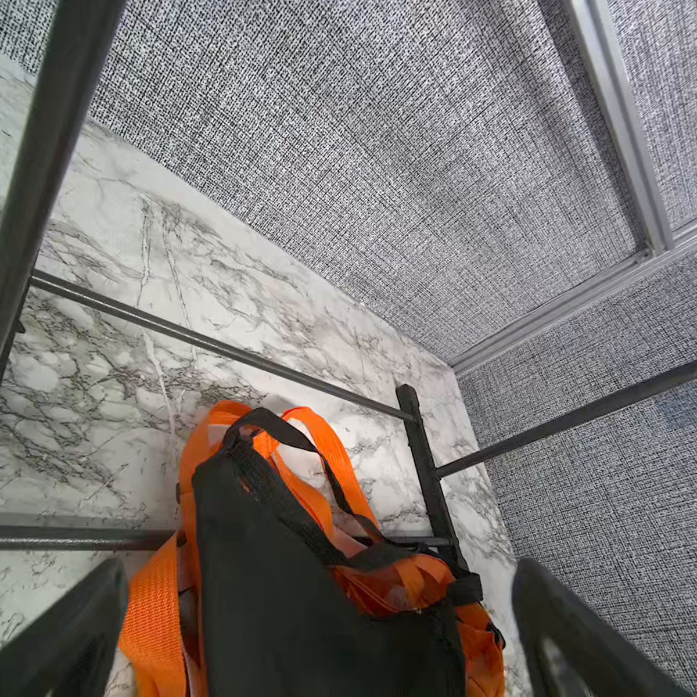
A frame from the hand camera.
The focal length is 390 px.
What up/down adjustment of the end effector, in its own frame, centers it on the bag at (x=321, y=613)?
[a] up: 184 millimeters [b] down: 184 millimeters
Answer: b
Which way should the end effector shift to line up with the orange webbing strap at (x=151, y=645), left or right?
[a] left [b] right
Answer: a
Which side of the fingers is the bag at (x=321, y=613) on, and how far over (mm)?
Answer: right: 6 millimeters
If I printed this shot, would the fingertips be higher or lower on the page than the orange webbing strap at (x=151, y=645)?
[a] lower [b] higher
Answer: b
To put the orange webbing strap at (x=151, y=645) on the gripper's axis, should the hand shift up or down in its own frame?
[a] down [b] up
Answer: a
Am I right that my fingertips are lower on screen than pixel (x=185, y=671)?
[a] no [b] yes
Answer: a
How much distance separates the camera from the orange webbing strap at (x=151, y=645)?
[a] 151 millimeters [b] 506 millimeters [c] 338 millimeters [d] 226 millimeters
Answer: d
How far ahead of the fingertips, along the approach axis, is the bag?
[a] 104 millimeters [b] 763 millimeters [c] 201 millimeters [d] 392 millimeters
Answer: a
